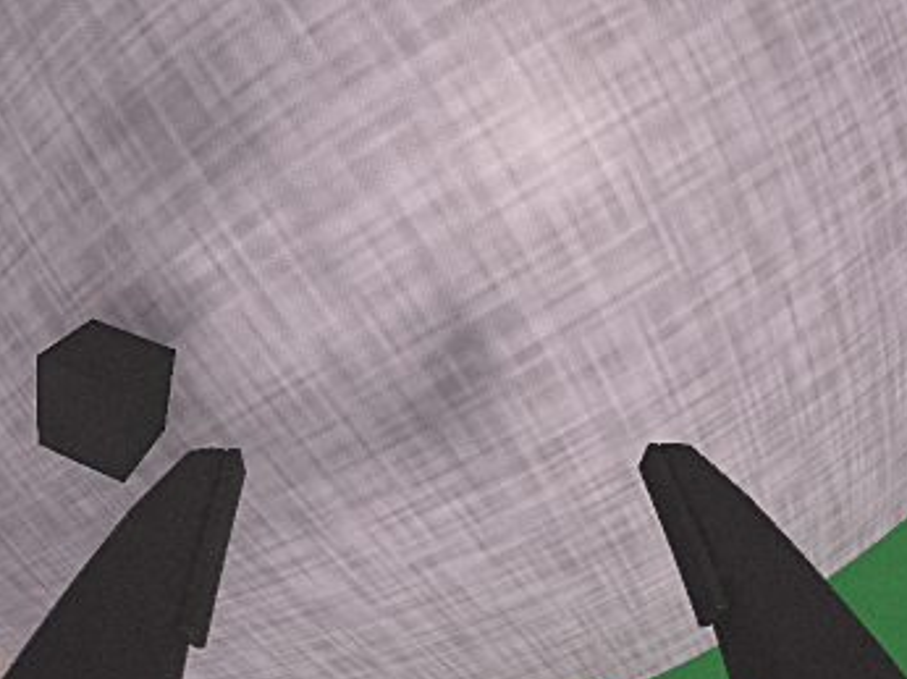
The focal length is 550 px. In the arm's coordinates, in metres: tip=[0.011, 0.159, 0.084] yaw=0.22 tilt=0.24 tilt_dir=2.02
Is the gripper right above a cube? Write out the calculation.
Cube: pixel (103, 397)
Spot straight below the gripper: (435, 280)
Gap right in the picture ≈ -0.112 m
Gap up in the picture ≈ -0.032 m
Picture right, in the arm's axes = (cos(yaw), sin(yaw)) = (cos(0.22), sin(0.22)) = (0.976, 0.218)
Picture up, in the arm's axes = (-sin(yaw), cos(yaw)) = (-0.218, 0.976)
Move = gap right × picture right + gap up × picture up = -0.112 × (0.976, 0.218) + (-0.032) × (-0.218, 0.976) = (-0.102, -0.056) m
Goal = tip + move = (0.011, 0.159) + (-0.102, -0.056) = (-0.091, 0.103) m
Distance to move = √((-0.102)² + (-0.056)²) = 0.116 m
Lined up (within 0.02 m)? 0.116 ≥ 0.02, so no
